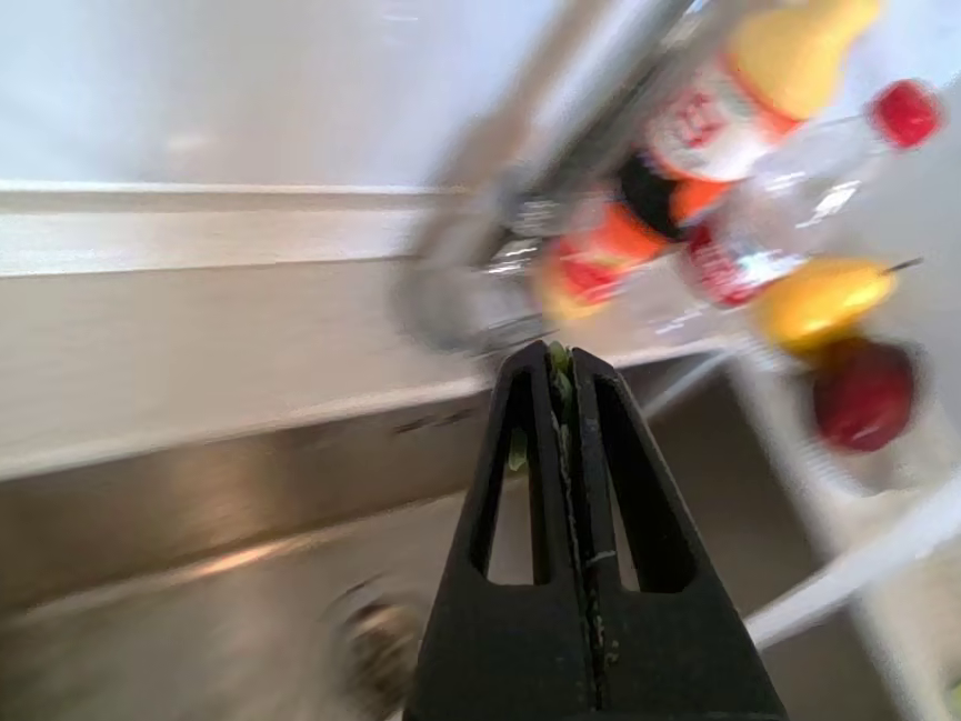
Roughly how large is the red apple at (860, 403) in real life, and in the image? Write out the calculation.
True size ≈ 8.1 cm
Opposite edges: (853, 450), (871, 341)
Size in the image = √((871 − 853)² + (450 − 341)²) = 110 px
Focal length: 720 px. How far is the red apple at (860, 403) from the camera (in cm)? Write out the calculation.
Depth = focal length × true size / size in the image = 720 × 8.1 / 110 = 53.0 cm
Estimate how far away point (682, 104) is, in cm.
35.2
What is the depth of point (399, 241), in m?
0.44
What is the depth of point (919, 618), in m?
0.53
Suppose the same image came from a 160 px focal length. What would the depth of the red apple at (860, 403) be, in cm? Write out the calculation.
Depth = focal length × true size / size in the image = 160 × 8.1 / 110 = 11.8 cm
